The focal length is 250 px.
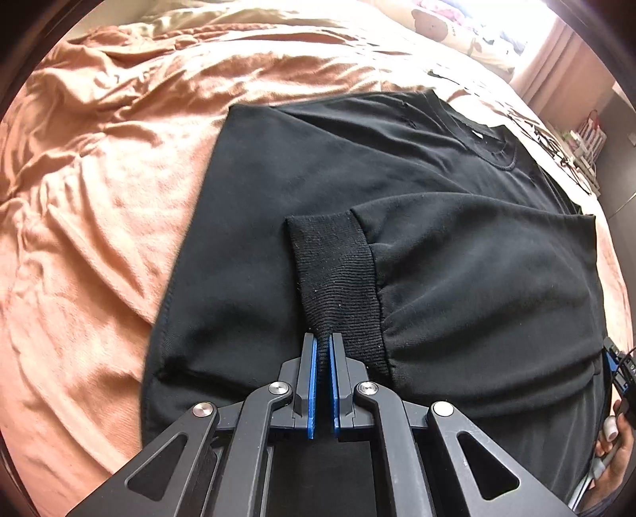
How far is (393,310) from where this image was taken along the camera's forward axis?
5.10 inches

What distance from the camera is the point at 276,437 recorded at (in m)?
0.063

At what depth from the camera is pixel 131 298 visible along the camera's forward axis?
117 millimetres

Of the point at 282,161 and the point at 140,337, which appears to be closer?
the point at 140,337

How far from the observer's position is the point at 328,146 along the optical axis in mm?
188

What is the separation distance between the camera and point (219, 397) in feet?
0.347

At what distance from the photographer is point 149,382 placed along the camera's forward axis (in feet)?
0.311

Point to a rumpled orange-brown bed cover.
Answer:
(100, 179)

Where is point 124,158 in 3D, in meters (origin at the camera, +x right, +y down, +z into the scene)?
(-0.207, -0.124, 0.174)

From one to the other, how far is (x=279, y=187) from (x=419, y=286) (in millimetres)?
113

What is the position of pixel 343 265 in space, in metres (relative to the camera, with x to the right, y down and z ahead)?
(0.013, -0.006, 0.133)

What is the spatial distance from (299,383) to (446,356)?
91mm

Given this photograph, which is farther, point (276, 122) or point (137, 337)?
point (276, 122)

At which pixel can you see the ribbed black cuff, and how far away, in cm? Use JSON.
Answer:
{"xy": [336, 275], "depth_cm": 13.0}

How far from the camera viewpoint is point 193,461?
0.042 metres

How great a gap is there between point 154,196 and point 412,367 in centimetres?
22.1

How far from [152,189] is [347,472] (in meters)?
0.244

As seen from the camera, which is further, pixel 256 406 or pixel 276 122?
pixel 276 122

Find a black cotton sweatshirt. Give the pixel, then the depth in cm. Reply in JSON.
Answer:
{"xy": [318, 160], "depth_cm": 17.8}

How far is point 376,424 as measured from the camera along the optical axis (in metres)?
0.061
